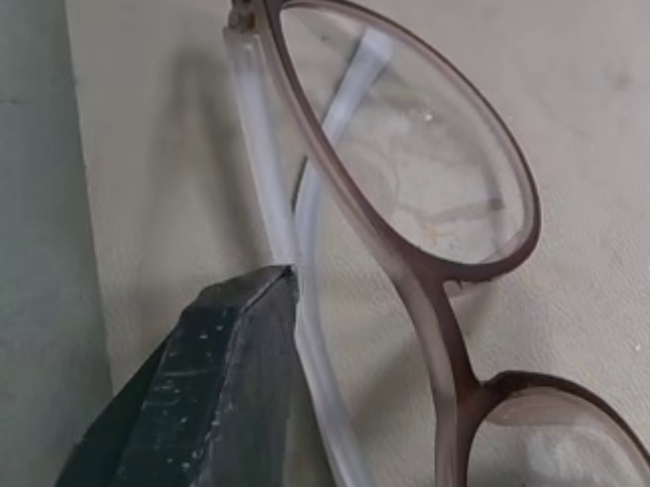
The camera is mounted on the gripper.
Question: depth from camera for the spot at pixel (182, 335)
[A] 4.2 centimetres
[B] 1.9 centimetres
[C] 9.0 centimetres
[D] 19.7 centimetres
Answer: C

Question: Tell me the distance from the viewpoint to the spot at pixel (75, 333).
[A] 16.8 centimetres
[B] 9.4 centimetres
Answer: B

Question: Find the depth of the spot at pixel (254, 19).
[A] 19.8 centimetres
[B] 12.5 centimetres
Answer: B

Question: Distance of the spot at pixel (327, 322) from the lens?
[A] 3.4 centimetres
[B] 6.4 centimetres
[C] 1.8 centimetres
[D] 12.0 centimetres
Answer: D

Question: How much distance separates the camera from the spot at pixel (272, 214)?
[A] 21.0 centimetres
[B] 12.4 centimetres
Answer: B

